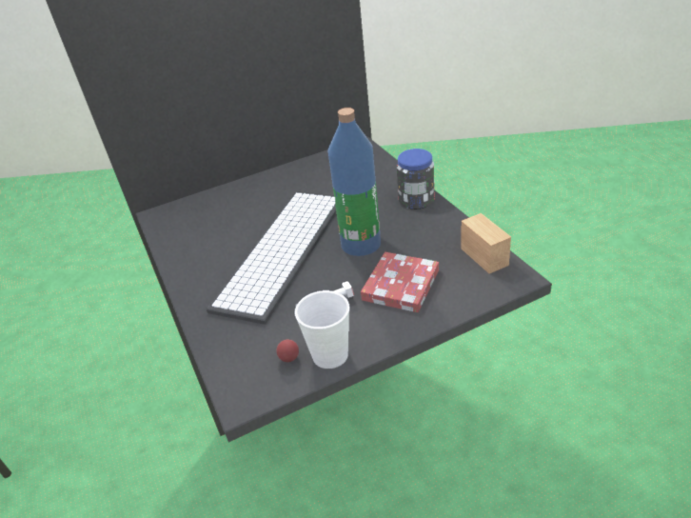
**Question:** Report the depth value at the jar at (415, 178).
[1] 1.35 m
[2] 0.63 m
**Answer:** 1

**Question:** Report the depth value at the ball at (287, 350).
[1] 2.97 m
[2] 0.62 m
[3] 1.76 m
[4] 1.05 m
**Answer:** 4

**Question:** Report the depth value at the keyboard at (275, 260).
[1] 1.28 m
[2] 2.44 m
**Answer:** 1

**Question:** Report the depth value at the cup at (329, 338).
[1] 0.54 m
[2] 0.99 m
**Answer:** 2

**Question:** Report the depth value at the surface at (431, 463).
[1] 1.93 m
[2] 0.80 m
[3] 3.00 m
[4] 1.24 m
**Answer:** 1

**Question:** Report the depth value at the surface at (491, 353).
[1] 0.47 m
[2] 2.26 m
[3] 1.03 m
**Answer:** 2

